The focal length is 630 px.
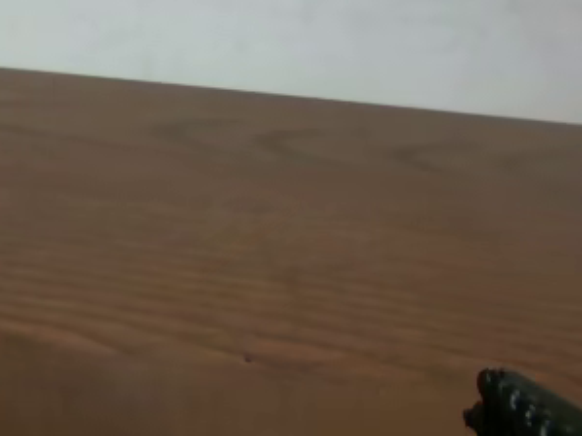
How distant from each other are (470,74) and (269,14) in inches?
8.00

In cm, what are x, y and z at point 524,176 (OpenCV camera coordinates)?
(19.0, -3.6, 55.5)

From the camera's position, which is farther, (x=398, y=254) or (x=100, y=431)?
(x=398, y=254)

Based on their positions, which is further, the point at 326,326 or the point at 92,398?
the point at 326,326

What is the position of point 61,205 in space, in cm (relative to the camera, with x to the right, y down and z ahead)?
(-15.0, -0.8, 39.8)

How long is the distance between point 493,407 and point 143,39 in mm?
521

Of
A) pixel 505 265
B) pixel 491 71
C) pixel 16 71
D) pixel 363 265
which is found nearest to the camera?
pixel 363 265

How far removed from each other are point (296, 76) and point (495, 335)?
316 mm

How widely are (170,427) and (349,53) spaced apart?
1.345ft

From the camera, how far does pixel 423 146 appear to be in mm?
567

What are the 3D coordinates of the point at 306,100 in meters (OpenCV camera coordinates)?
(0.013, -0.113, 0.609)

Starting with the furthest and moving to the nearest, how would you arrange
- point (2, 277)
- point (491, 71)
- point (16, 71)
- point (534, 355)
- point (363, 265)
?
point (491, 71), point (16, 71), point (363, 265), point (534, 355), point (2, 277)

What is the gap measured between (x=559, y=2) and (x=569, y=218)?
0.217 meters

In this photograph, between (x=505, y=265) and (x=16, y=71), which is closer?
(x=505, y=265)

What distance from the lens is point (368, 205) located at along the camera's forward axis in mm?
470

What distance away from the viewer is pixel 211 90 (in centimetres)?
59.0

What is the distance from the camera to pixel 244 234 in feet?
1.354

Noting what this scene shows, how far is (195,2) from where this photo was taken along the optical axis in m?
0.545

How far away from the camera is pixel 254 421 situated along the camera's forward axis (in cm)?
29.5

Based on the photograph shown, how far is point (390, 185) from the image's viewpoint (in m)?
0.500

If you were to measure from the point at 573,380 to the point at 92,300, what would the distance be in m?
0.258

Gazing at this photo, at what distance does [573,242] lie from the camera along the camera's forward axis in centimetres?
48.1

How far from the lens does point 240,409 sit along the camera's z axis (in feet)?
0.979
